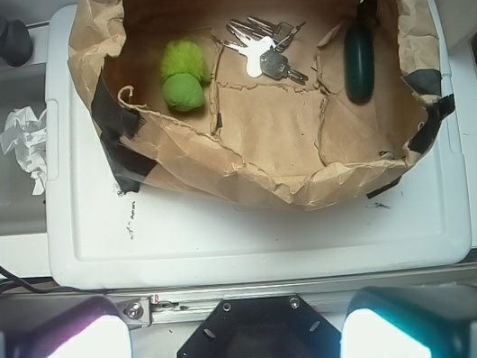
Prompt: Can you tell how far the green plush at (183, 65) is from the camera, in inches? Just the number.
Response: 10.2

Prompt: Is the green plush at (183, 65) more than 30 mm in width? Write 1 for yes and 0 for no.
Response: 1

